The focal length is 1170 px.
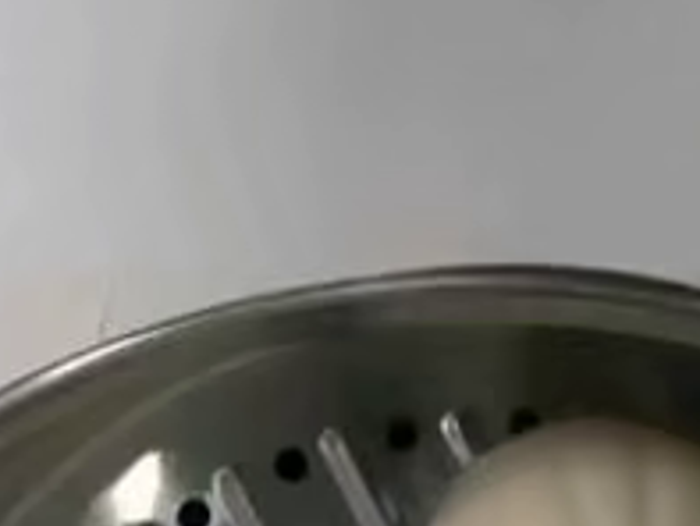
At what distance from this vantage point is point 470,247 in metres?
0.379

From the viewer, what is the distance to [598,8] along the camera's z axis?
37.4 cm

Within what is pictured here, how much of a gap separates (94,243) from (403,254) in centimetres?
10.0

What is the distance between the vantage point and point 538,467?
228mm

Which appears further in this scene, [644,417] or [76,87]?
[76,87]

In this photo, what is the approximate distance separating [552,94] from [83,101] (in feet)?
0.495

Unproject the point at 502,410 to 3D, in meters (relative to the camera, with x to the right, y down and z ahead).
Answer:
(0.032, 0.030, 0.235)

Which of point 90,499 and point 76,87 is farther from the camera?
point 76,87

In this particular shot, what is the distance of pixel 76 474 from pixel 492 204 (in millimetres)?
180

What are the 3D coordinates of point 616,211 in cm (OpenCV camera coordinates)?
(8.7, -1.7, 37.1)

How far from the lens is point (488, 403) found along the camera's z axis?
0.236 metres

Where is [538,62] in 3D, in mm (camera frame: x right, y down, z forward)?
(62, -64, 376)

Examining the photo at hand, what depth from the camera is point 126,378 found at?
0.576 feet

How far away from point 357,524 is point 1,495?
0.219 ft

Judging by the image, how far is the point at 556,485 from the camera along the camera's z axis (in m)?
0.224

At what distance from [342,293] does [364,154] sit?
0.723 ft

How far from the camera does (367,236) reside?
38.4cm

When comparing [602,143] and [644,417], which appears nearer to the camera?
[644,417]

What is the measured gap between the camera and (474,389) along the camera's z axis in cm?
23.5

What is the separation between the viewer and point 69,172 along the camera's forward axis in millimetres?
400

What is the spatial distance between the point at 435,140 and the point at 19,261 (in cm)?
14.0
